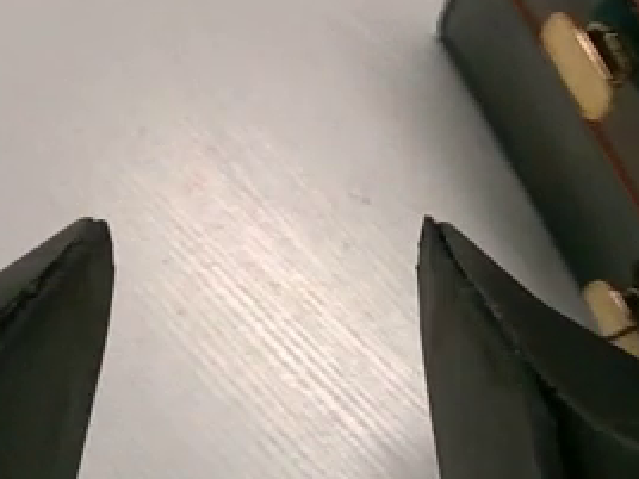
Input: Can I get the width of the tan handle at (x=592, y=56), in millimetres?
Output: 23 millimeters.
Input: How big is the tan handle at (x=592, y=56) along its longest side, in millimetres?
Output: 33 millimeters.
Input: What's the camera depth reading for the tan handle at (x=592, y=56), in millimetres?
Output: 315 millimeters.
